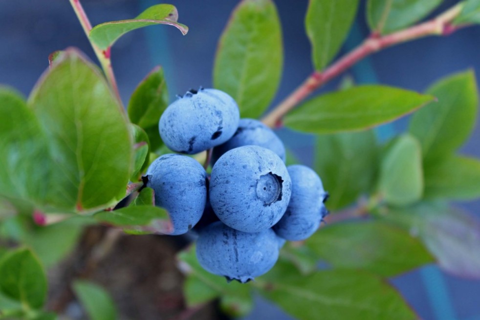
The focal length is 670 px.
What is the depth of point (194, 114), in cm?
12.2
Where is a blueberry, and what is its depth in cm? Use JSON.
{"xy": [250, 188], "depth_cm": 11.3}
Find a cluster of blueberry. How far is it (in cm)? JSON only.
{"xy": [233, 186], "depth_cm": 11.3}
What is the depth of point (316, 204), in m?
0.13
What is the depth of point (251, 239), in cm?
12.0
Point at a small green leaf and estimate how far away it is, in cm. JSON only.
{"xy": [355, 109], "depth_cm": 16.0}
